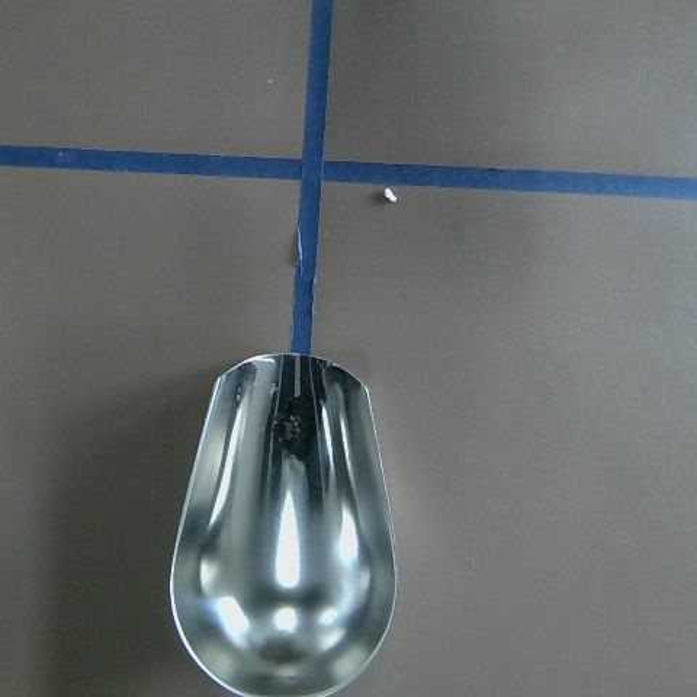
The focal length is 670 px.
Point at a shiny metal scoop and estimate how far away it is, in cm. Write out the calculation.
Pixel: (285, 569)
Opposite edges: (180, 524), (389, 524)
Size in pixels = 389 - 180 = 209 px
True size ≈ 9.4 cm
Depth = focal length * true size / size in pixels = 670 * 9.4 / 209 = 30.1 cm
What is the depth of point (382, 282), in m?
0.323
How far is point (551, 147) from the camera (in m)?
0.319
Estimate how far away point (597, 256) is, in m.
0.320
